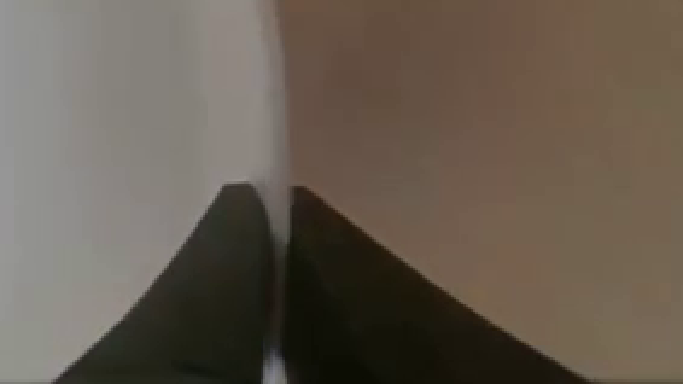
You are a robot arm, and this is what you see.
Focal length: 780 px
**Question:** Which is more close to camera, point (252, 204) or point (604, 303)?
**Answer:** Point (252, 204)

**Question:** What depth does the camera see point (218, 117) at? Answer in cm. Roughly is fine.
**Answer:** 12cm

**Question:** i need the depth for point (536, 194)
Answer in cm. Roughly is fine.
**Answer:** 12cm

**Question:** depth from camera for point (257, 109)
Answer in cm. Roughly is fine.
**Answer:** 12cm

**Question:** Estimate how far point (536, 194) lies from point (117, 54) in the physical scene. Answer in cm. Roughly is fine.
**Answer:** 6cm

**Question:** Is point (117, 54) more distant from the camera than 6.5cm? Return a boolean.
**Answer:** True

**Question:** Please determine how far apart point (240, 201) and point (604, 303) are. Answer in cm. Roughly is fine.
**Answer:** 6cm

